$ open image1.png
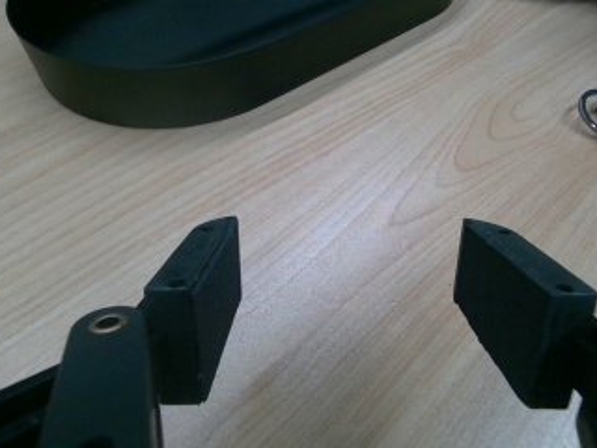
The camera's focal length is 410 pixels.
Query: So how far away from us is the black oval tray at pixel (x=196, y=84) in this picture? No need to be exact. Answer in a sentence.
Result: It's roughly 0.18 m from the lens.
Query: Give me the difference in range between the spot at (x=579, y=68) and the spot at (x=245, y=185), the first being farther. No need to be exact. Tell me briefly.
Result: 0.06 m, approximately.
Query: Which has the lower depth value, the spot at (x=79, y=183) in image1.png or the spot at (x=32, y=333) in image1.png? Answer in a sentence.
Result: That's the spot at (x=32, y=333) in image1.png.
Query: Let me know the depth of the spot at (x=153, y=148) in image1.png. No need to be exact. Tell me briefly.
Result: Maybe 0.18 m.
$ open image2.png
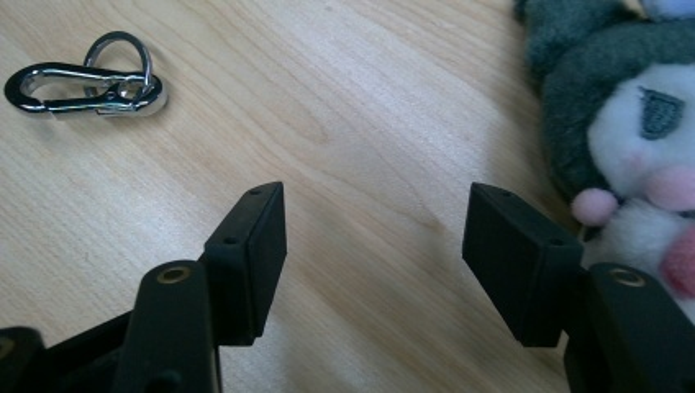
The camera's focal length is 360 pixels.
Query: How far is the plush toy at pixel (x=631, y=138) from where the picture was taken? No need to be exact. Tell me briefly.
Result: 0.08 m.
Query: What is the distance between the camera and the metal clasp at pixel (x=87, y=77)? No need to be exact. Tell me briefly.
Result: Roughly 0.12 m from the viewpoint.
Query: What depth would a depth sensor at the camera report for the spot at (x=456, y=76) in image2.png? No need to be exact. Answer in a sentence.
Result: The camera is 0.13 m from the spot at (x=456, y=76) in image2.png.
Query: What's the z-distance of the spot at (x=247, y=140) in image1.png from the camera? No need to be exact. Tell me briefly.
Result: 0.19 m.
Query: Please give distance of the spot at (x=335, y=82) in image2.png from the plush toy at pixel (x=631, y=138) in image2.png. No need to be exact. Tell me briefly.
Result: Around 0.09 m.
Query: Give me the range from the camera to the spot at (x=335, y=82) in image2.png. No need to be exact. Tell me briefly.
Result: Maybe 0.13 m.
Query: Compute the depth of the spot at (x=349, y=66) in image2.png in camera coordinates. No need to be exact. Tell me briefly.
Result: About 0.13 m from the camera.
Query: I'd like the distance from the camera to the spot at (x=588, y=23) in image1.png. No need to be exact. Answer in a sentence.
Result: It's about 0.26 m away.
